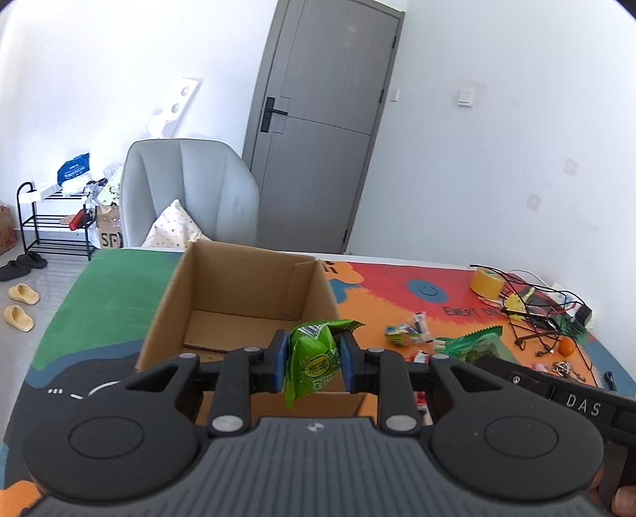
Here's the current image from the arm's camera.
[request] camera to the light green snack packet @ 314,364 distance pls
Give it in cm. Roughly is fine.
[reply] 12
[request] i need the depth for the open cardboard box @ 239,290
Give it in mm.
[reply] 348
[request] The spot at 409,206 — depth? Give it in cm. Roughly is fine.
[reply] 153
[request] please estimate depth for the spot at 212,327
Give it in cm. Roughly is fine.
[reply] 33
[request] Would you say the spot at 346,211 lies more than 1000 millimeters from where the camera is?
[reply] yep
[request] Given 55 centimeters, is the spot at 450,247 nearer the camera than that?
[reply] nope
